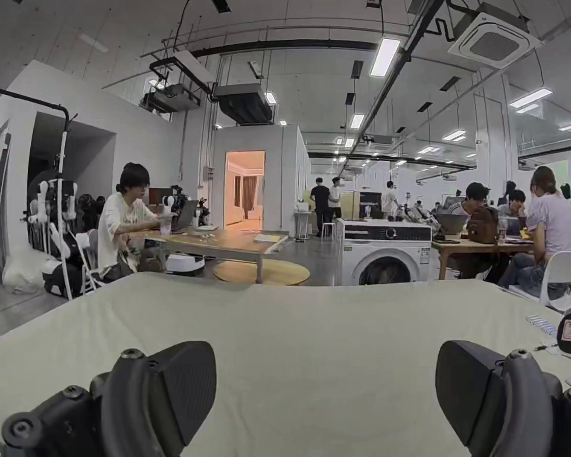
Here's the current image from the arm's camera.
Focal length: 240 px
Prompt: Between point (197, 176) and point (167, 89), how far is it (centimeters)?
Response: About 226.9 cm.

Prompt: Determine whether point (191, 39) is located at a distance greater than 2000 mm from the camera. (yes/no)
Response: yes

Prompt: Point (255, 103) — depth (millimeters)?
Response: Close to 5065 mm.

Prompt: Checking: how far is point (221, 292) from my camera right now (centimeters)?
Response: I'd say 104.2 cm.

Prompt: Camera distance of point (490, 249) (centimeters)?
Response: I'd estimate 122.8 cm.

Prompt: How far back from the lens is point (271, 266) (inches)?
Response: The camera is 82.7 in from point (271, 266).

